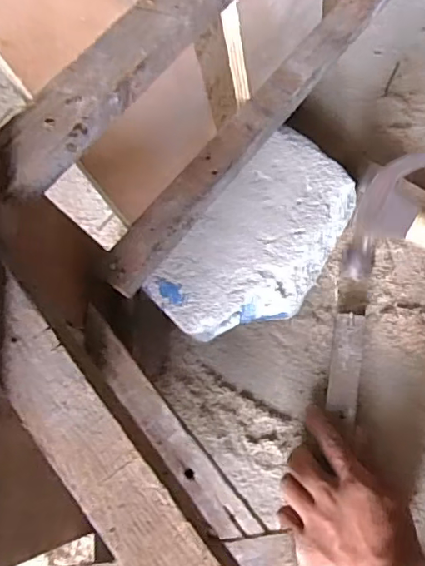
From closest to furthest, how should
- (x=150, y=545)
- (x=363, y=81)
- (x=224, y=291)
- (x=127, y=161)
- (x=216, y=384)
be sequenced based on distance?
(x=150, y=545) → (x=127, y=161) → (x=224, y=291) → (x=216, y=384) → (x=363, y=81)

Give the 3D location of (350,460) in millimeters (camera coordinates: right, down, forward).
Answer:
(113, 142, 424)

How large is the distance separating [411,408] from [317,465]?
0.356 feet

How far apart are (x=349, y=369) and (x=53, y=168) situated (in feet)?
0.985

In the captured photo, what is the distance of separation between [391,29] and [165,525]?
57.4 cm

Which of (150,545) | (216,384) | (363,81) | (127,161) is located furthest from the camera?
(363,81)

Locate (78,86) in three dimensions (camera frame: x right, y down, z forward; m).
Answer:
(-0.066, -0.102, 0.293)

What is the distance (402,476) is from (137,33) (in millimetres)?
401

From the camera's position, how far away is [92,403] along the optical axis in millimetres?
247

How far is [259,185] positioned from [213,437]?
228 mm

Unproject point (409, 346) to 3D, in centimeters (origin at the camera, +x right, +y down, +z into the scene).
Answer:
(18.7, 6.0, 48.3)

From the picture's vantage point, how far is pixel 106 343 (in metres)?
0.436

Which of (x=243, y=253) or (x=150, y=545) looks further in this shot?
(x=243, y=253)

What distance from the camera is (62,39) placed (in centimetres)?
28.6

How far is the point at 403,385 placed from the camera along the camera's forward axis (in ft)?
1.562

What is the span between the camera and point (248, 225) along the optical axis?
0.469 metres

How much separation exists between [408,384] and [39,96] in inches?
14.77

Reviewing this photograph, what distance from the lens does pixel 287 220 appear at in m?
0.465

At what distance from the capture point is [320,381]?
491 millimetres

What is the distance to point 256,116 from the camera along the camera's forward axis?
18.51 inches

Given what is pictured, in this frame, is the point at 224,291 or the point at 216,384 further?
the point at 216,384

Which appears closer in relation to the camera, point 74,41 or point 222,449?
point 74,41

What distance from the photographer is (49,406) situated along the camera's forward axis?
0.250 metres
